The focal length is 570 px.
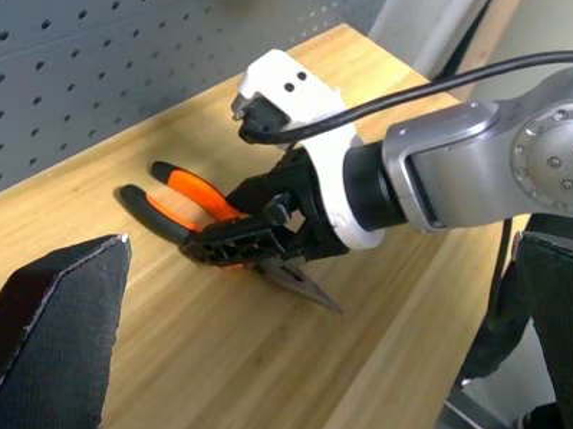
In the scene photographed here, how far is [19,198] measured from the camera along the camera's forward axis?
347 mm

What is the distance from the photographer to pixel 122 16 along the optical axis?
0.334 m

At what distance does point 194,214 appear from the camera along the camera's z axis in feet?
1.266

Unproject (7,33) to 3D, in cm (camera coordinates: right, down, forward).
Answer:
(-14.0, -9.1, 27.4)

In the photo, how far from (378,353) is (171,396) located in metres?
0.123

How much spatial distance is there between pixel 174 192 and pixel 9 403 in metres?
0.338

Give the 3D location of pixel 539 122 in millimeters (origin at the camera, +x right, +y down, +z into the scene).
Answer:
(110, -40, 248)

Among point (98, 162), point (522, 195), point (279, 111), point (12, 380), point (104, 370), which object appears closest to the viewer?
point (12, 380)

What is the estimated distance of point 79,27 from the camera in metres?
0.311

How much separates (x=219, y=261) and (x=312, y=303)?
0.070m

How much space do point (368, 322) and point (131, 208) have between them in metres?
0.173

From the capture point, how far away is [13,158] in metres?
0.338

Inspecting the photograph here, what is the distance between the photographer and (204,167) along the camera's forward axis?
1.396ft

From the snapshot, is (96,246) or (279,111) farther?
(279,111)

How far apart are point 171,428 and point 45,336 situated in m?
0.240

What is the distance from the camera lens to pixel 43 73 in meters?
0.314

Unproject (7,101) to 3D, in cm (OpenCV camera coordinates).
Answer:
(-15.5, -6.3, 30.5)

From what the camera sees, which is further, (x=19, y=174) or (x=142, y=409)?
(x=19, y=174)

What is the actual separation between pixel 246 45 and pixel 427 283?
0.256 meters

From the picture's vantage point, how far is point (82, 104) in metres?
0.359

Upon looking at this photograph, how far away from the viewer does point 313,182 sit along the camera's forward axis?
12.28 inches

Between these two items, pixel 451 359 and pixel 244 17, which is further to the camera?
pixel 244 17

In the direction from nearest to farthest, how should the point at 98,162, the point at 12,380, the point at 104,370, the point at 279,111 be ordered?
1. the point at 12,380
2. the point at 104,370
3. the point at 279,111
4. the point at 98,162
